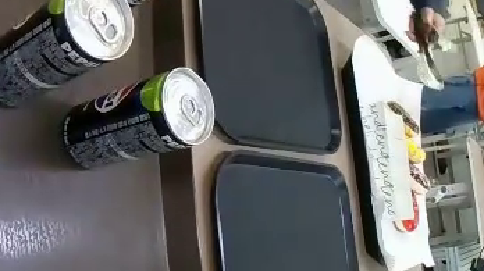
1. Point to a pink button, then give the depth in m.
not visible
